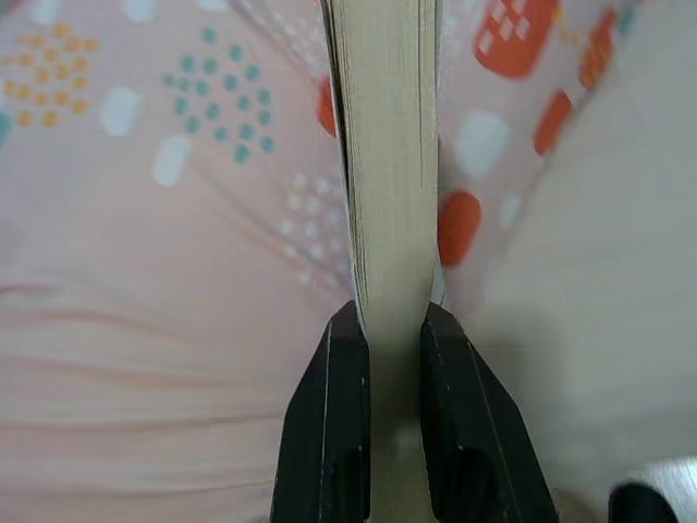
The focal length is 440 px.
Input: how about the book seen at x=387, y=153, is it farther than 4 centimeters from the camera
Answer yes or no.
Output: yes
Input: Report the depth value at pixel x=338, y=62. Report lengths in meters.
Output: Maybe 0.078 meters.
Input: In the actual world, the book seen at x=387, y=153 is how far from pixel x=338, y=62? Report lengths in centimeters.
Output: roughly 1.8 centimeters
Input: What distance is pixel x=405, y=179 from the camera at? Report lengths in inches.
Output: I'd say 3.2 inches.
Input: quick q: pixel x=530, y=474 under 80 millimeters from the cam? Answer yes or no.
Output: yes
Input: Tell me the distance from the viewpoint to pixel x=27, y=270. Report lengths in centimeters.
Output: 25.8 centimeters from the camera.
